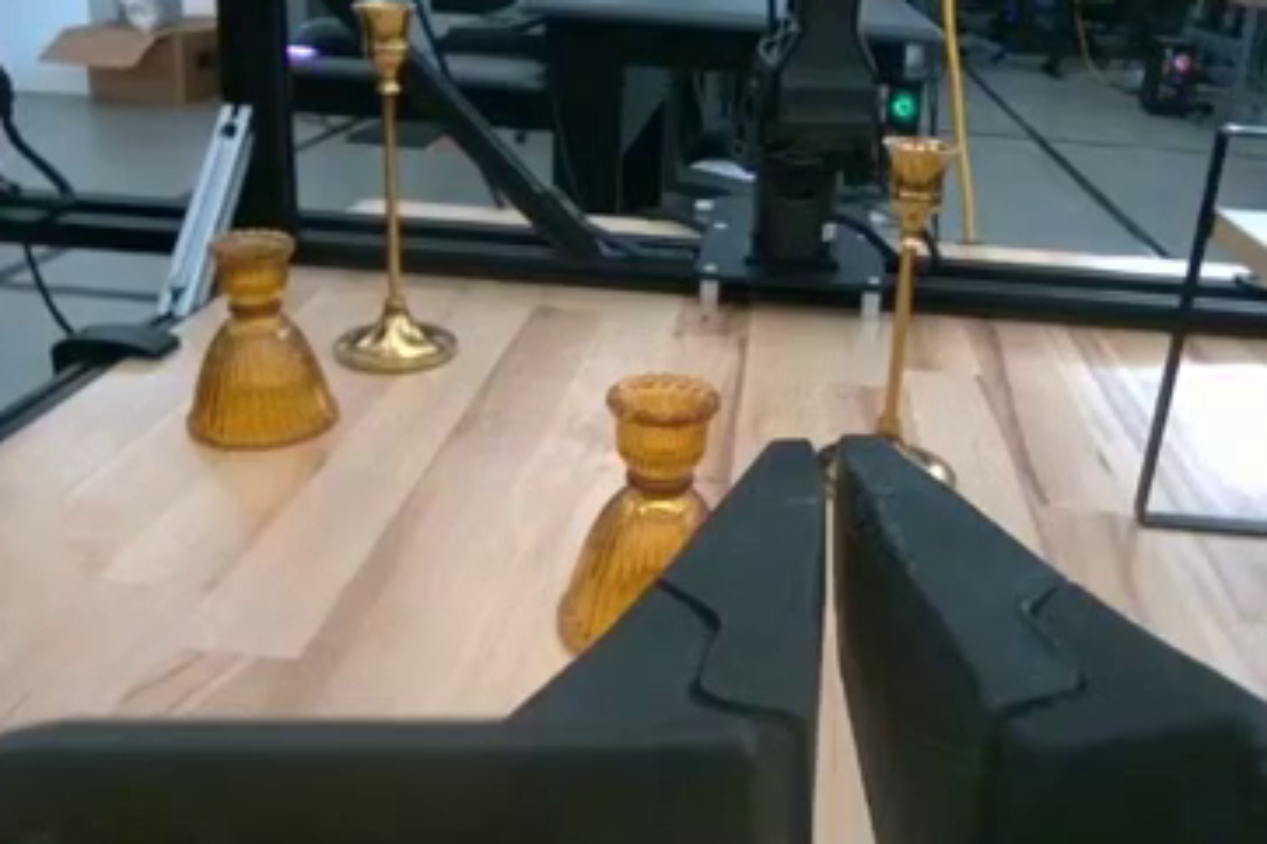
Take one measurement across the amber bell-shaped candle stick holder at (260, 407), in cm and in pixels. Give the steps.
Real size ≈ 9.9 cm
Opposite edges: (264, 232), (264, 446)
Apparent size = 446 - 232 = 214 px
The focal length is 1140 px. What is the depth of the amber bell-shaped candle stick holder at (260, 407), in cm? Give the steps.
Distance from the camera = focal length * real size / apparent size = 1140 * 9.9 / 214 = 52.7 cm
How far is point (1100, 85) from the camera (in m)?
6.069
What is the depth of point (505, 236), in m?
0.806
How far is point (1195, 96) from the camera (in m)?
5.756
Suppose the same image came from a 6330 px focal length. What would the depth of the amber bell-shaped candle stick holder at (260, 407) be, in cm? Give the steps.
Distance from the camera = focal length * real size / apparent size = 6330 * 9.9 / 214 = 292.8 cm
